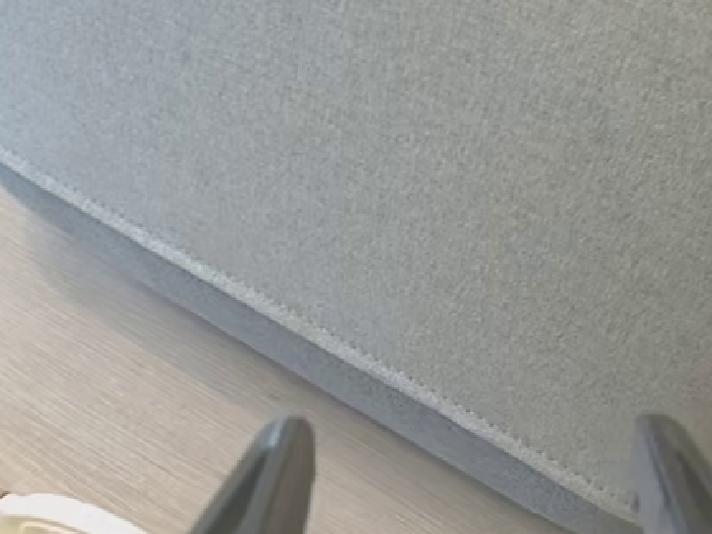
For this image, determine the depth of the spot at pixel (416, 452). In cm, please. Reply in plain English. The spot at pixel (416, 452) sits 49.2 centimetres from the camera.
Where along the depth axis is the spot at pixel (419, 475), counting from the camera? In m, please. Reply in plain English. The depth of the spot at pixel (419, 475) is 0.480 metres.
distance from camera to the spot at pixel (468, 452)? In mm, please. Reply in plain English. From where the picture was taken, the spot at pixel (468, 452) is about 396 millimetres away.
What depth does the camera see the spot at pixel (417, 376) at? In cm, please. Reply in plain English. Along the camera's viewing axis, the spot at pixel (417, 376) is 37.1 centimetres out.
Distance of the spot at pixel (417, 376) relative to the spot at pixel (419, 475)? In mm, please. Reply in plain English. The vector from the spot at pixel (419, 475) to the spot at pixel (417, 376) has a length of 133 millimetres.
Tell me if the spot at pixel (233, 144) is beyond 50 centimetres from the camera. No
